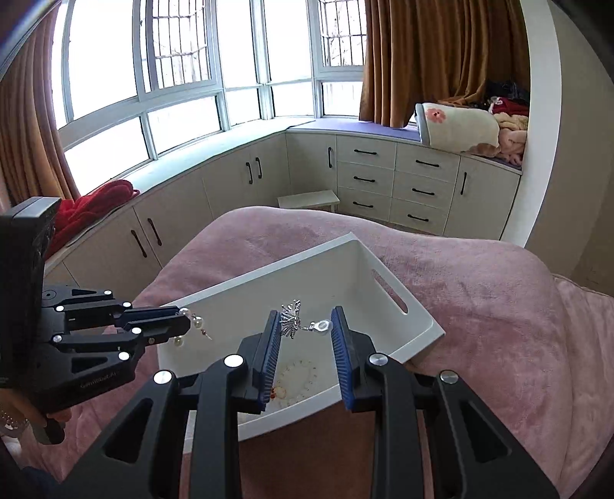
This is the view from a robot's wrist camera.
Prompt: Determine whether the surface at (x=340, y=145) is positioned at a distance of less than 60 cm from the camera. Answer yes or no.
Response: No

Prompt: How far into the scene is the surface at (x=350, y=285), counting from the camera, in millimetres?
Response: Around 363 mm.

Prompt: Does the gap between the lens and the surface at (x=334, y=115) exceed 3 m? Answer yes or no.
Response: No

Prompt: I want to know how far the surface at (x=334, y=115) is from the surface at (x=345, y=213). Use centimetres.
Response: Around 91.6 cm.

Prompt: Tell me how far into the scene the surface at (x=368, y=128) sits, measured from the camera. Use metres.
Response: Roughly 1.264 m.

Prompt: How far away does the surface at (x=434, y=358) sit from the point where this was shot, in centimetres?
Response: The depth is 25.7 cm.

